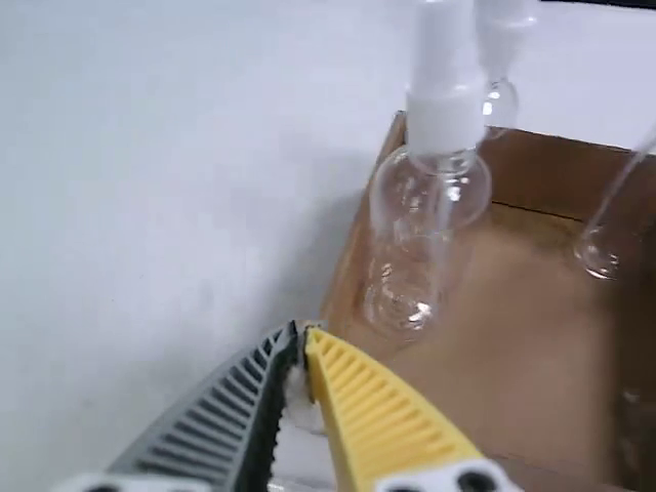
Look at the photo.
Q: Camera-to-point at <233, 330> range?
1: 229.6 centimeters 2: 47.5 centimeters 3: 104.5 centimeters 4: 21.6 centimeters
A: 4
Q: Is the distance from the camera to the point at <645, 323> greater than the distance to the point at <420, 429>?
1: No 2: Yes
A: 2
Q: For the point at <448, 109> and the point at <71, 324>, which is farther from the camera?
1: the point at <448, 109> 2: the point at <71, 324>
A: 2
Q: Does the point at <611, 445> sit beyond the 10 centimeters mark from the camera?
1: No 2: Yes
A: 2
